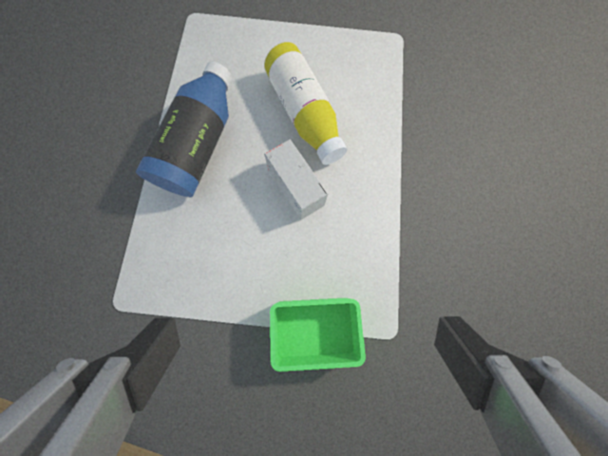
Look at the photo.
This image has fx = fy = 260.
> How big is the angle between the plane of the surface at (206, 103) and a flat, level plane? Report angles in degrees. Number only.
35
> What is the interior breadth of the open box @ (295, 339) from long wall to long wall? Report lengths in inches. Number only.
1.9
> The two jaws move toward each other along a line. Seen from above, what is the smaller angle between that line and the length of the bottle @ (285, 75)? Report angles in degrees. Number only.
65
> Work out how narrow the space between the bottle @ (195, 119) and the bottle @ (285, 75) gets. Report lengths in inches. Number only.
1.6
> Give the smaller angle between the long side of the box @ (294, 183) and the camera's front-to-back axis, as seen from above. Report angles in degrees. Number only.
38
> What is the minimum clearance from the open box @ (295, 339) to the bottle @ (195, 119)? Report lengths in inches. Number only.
5.5
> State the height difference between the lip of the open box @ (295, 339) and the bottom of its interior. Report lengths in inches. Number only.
1.3
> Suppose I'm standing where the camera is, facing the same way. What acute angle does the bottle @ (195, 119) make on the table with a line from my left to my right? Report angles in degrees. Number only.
72
